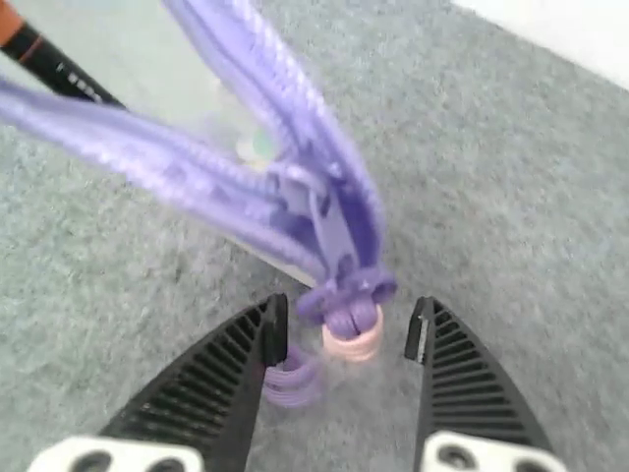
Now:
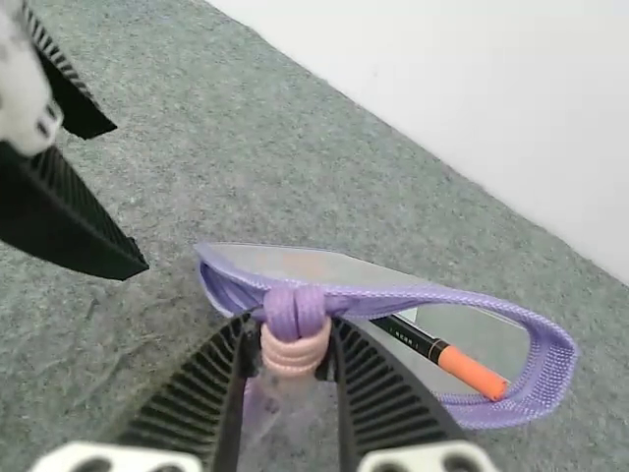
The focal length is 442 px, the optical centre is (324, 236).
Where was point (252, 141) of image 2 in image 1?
[382, 126]
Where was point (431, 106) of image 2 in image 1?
out of view
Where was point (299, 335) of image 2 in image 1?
moved
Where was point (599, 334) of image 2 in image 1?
out of view
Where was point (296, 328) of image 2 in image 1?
moved
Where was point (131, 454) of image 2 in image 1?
on the gripper
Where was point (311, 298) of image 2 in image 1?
moved
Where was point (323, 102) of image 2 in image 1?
[473, 47]
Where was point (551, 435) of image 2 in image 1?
out of view
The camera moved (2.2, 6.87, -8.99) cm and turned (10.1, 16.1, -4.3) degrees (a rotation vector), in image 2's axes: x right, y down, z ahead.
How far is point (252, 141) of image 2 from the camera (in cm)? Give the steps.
In image 1: (382, 126)
Lens distortion: small
With the camera's turn undone = (382, 126) rotated by (-10.1, -16.1, 4.3) degrees = (262, 206)
Parallax in y = 206 - 141 = 65 px
Pixels from centre = 206 - 236 = -30 px
Depth = (focal length × move down - pixels from centre × move ahead) / parallax = (442 × 6.87 - (-30) × (-8.99)) / 65 = (3036.54 - 269.7) / 65 = 2766.84 / 65 = 42.6 cm
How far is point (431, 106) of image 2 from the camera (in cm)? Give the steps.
In image 1: out of view, so can't triangulate
Depth ≈ 48.0 cm
